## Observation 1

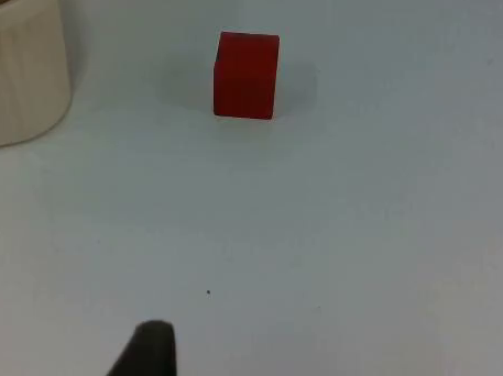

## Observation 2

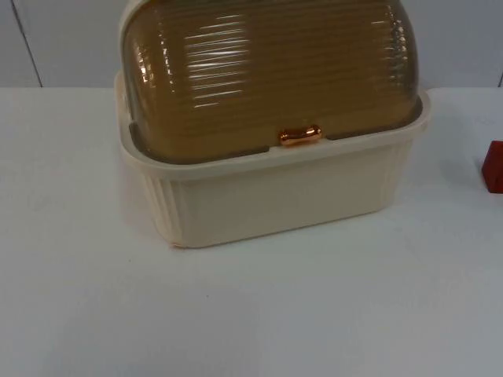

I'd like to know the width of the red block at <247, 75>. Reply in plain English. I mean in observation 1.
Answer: 4.7 centimeters, roughly.
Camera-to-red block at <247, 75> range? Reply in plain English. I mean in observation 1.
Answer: Depth: 51.2 centimeters.
